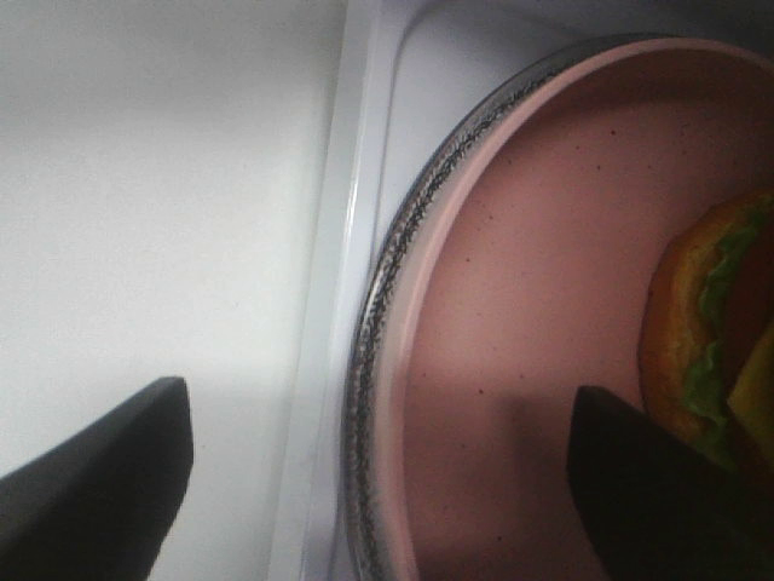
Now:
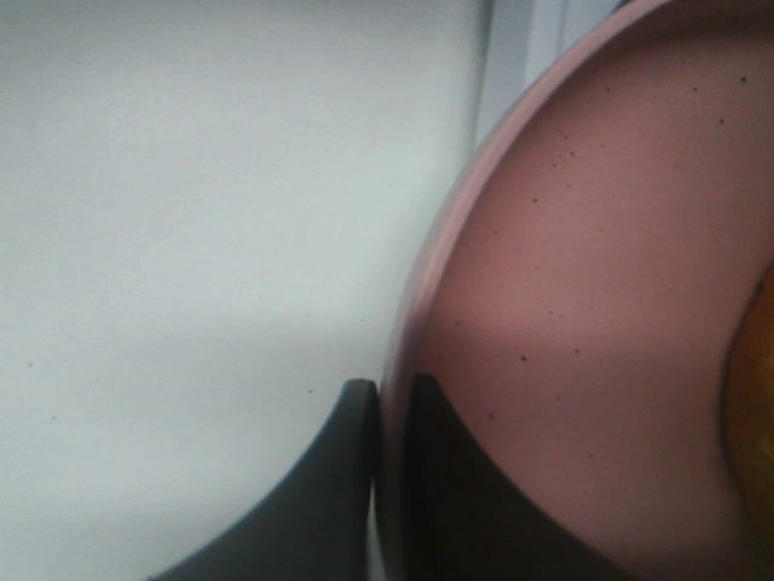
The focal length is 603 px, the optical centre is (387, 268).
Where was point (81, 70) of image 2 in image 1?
out of view
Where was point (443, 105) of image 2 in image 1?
[277, 244]
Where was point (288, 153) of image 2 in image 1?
[120, 295]
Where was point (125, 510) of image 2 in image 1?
out of view
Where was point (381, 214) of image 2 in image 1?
[217, 349]
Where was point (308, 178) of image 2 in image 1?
[142, 318]
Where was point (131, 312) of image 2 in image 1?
out of view
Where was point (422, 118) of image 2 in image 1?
[257, 256]
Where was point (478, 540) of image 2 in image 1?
on the gripper
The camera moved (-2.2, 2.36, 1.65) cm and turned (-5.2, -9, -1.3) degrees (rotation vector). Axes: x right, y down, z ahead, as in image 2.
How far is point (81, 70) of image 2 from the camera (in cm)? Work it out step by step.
In image 1: out of view, so can't triangulate
Depth ≈ 17.1 cm
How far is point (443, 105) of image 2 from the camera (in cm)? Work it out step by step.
In image 1: (277, 244)
Lens distortion: small
Without the rotation = (277, 244) rotated by (5.2, 9, 1.3) degrees = (374, 188)
Shift in y = 188 - 105 = 83 px
Pixels from centre = 188 - 268 = -80 px
Depth = (focal length · move down - pixels from centre · move ahead) / shift = (603 · 2.36 - (-80) · 1.65) / 83 = (1423.08 - (-132)) / 83 = 1555.08 / 83 = 18.7 cm
